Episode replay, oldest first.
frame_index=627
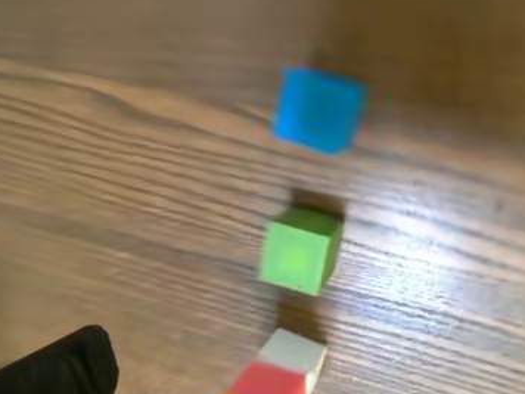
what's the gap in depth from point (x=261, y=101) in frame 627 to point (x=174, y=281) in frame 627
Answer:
3.7cm
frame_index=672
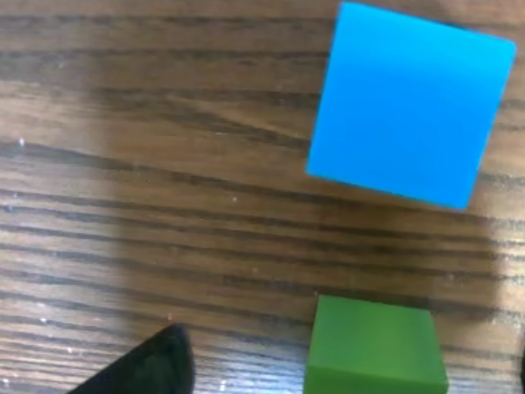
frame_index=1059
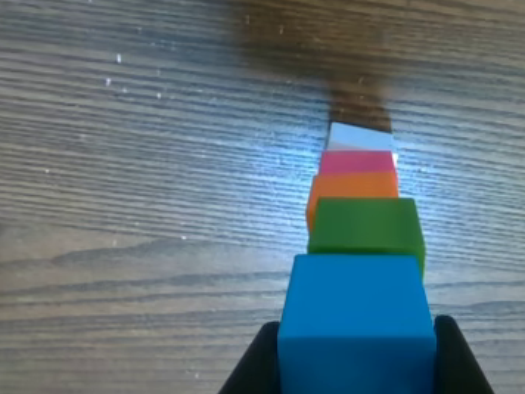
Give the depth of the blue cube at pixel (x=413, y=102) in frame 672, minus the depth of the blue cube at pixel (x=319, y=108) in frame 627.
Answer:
-10.1cm
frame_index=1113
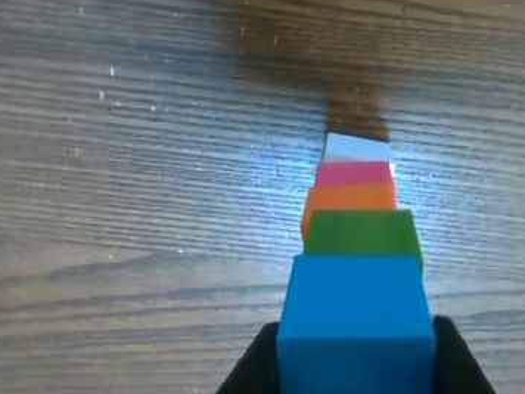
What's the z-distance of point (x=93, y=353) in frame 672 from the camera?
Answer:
12.5cm
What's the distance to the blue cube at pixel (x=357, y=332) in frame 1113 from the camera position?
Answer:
7.7cm
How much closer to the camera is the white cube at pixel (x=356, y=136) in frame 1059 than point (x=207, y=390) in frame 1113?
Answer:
6.7cm
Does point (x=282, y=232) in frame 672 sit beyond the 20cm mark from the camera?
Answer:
No
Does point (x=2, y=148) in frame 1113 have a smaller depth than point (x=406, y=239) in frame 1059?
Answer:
No
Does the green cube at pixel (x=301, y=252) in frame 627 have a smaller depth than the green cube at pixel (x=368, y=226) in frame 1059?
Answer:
No
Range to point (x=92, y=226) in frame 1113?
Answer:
22.9cm
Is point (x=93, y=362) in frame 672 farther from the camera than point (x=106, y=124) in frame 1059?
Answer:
No
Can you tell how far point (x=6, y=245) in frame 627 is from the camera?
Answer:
27.8cm
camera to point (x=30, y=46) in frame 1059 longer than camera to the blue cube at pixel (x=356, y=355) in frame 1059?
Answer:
Yes
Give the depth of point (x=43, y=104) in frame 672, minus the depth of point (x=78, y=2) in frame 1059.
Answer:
-8.6cm
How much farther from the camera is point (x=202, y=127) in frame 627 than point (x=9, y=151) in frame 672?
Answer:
10.5cm
